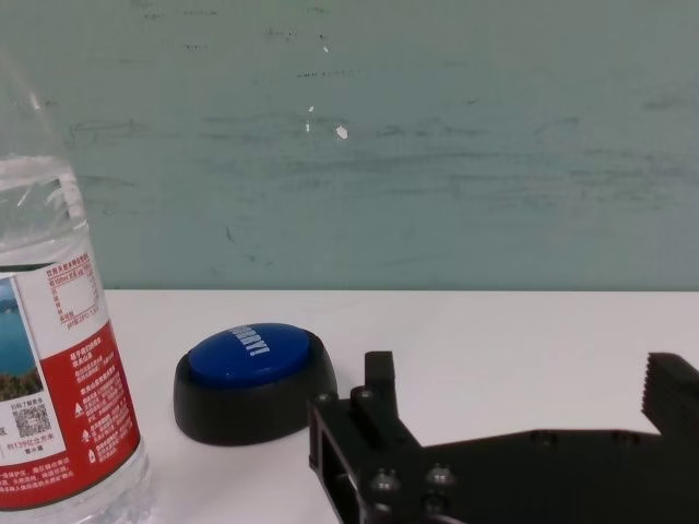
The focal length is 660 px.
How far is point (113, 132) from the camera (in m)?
0.537
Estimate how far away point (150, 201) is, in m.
0.550
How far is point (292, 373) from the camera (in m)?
0.333
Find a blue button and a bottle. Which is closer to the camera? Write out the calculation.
Blue button: at (256, 354), depth ≈ 33.7 cm
Bottle: at (73, 461), depth ≈ 23.5 cm
Depths: 23.5 < 33.7
Answer: bottle
